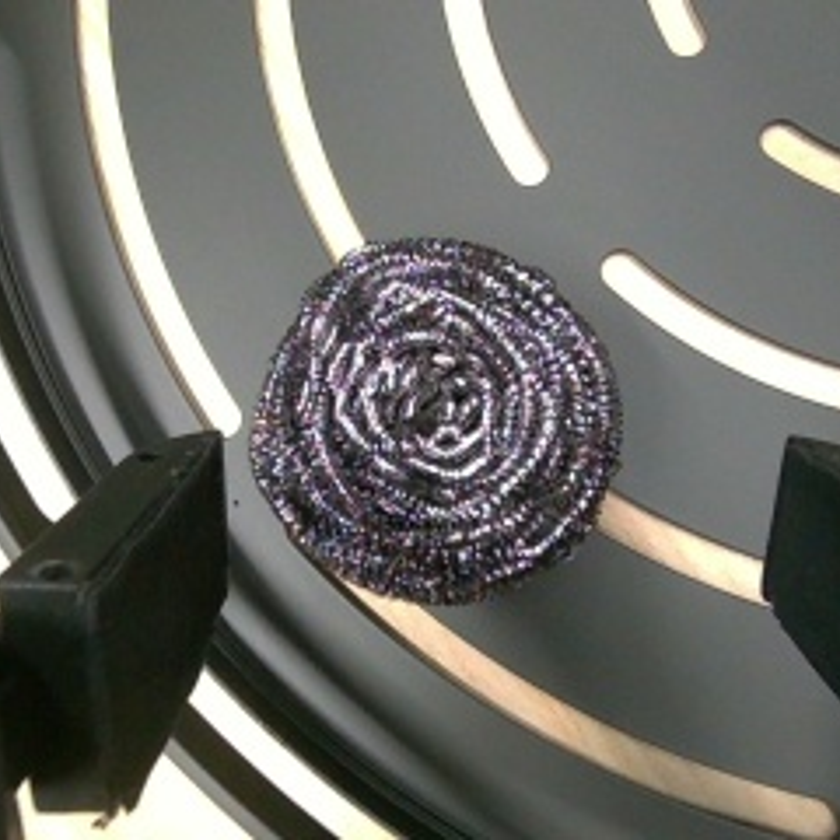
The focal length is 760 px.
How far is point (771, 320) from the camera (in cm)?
14.6
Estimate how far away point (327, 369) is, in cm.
11.6
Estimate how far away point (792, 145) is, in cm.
14.7
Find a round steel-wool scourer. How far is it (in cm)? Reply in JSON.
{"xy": [435, 442], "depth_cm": 11.3}
